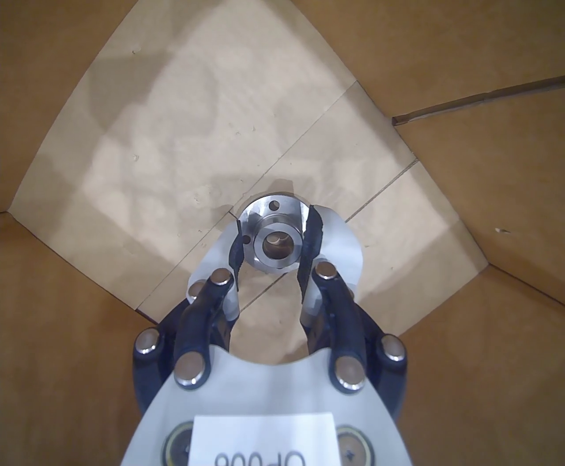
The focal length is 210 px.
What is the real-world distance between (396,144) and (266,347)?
0.605ft

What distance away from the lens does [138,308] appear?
16.4 centimetres

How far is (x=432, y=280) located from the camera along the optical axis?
0.535 feet

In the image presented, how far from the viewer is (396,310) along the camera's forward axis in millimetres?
168

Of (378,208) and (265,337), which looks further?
(265,337)

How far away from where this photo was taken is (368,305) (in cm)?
16.4

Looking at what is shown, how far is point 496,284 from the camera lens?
0.485 feet

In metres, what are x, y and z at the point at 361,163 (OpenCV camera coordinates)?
(0.059, -0.041, 0.141)

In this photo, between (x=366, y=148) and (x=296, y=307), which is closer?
(x=366, y=148)

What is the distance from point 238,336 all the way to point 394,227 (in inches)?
5.85

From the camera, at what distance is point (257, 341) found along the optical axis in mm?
175

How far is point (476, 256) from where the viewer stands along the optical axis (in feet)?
0.525

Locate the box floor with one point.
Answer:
[176, 132]

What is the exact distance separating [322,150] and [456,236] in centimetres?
12.5

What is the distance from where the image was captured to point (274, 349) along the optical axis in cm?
17.8

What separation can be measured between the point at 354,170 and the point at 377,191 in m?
0.022

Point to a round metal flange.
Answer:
[273, 238]

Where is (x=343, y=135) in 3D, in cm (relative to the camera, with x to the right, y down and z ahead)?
(4.5, -5.8, 13.7)
